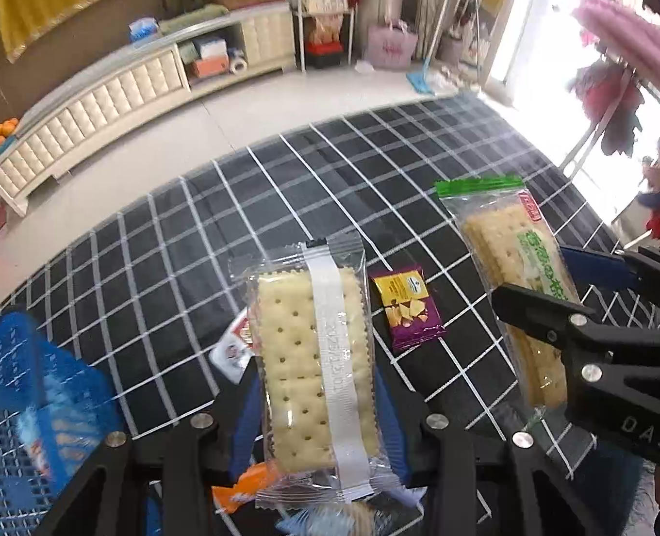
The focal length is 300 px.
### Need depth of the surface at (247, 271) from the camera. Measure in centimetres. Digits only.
11

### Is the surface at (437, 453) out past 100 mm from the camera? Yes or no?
No

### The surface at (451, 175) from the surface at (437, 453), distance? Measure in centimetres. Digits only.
37

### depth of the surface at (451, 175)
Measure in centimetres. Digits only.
36

